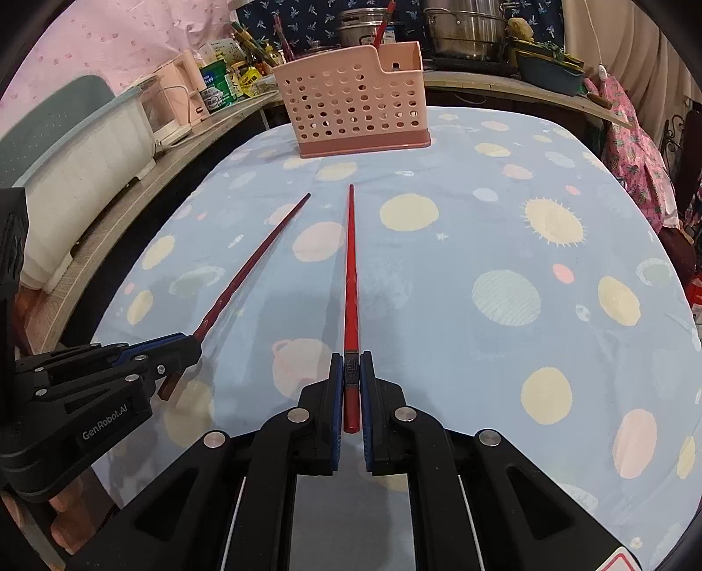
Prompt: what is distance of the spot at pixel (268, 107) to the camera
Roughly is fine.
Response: I'd say 0.60m.

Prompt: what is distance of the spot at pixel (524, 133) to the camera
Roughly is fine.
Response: I'd say 0.31m.

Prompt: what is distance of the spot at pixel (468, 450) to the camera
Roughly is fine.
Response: I'd say 0.06m.

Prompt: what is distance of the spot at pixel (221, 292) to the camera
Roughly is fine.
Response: I'd say 0.22m.

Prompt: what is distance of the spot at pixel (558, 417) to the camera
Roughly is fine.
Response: I'd say 0.11m.

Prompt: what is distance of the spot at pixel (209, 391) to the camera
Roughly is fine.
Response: I'd say 0.16m.

